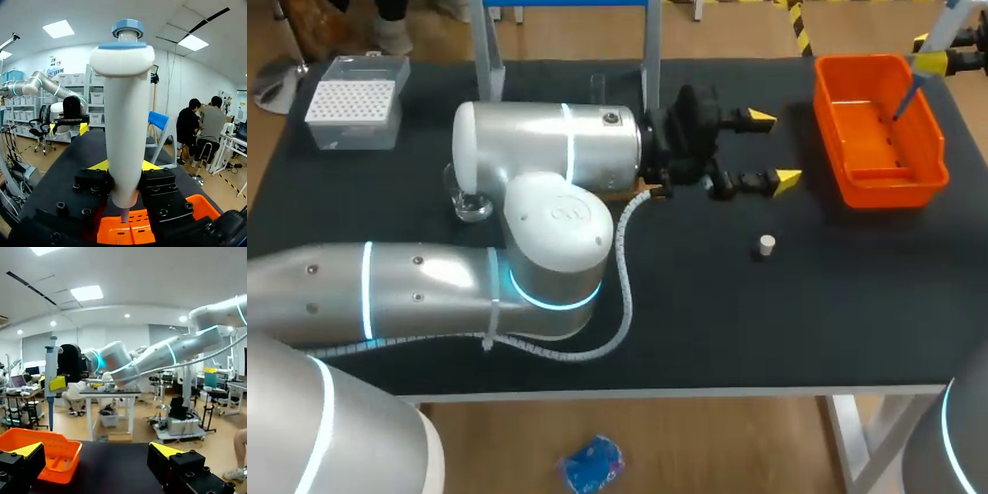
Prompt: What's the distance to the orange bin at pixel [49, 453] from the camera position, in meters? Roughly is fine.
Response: 0.4 m.

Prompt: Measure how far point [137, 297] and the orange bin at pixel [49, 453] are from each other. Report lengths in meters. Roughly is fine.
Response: 3.5 m.

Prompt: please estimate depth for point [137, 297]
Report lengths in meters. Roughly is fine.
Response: 3.2 m.

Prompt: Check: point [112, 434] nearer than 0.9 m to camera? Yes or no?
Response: No.

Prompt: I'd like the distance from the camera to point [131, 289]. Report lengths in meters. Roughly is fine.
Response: 2.7 m.

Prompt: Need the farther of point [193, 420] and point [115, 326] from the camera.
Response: Point [115, 326].

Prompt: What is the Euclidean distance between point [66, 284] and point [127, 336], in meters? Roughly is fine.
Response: 3.2 m.

